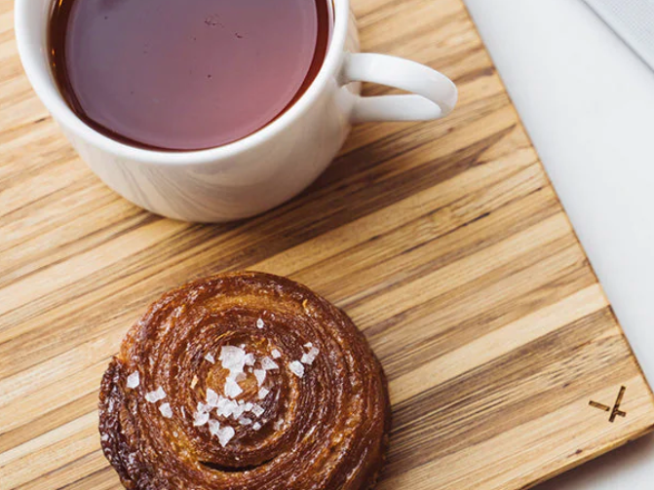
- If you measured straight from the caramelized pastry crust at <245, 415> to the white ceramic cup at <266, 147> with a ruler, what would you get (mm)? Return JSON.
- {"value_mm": 68}
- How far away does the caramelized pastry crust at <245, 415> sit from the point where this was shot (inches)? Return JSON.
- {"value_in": 16.8}
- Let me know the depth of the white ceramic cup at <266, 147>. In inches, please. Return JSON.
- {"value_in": 16.2}
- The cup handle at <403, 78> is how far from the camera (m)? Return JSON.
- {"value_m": 0.414}
